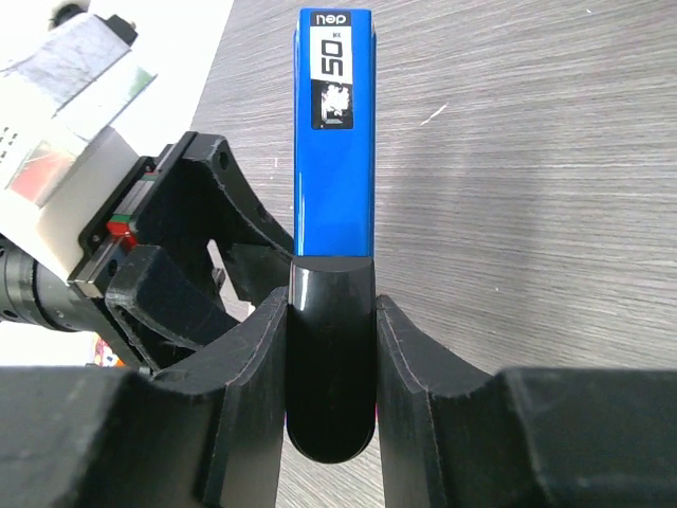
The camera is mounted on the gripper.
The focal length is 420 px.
checking depth order, pixel [60, 211] or pixel [569, 260] nearer the camera?
A) pixel [60, 211] B) pixel [569, 260]
A

Compute the depth of pixel [634, 66] in camera coordinates.
A) 0.15 m B) 0.23 m
B

What's the depth to pixel [554, 356]?
A) 0.05 m B) 0.08 m C) 0.22 m D) 0.13 m
C

Could you estimate how far pixel [578, 251] is from the camera?
A) 0.13 m B) 0.23 m C) 0.67 m D) 0.39 m
B

What's the z-distance of pixel [487, 23] from the camera?
A) 0.31 m B) 0.57 m
A

